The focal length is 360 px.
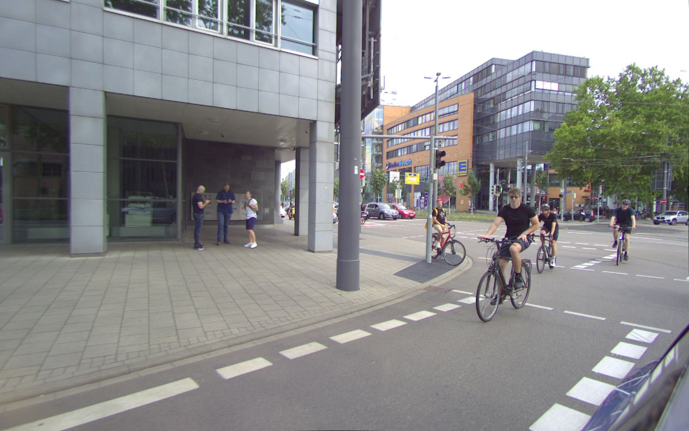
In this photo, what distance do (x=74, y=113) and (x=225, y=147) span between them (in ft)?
34.7

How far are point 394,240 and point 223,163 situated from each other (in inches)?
381

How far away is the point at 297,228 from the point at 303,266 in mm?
7965

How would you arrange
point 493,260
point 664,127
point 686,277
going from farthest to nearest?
point 664,127, point 686,277, point 493,260

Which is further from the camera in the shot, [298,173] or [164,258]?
[298,173]

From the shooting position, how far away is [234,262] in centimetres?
835

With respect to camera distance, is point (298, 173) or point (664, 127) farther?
point (664, 127)

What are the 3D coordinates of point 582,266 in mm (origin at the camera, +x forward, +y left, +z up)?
(9657, -6569, -1435)

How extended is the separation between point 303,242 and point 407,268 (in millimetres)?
5007

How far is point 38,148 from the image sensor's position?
37.2ft

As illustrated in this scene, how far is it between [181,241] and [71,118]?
4.41m

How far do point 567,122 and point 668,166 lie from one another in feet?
42.8

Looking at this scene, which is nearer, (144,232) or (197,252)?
(197,252)

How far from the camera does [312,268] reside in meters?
8.18

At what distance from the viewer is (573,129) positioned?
49713 millimetres

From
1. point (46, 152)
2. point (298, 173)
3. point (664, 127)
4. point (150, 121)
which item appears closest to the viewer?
point (46, 152)

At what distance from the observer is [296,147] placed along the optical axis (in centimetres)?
1623

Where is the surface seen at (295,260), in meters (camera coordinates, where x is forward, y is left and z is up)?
(9.06, 1.13, -1.20)

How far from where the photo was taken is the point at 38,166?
11.3m

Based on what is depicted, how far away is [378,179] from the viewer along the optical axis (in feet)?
147

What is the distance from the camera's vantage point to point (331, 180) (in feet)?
183

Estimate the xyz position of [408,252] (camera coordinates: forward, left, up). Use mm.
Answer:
(11754, -2254, -1309)

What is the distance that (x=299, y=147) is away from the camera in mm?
16086
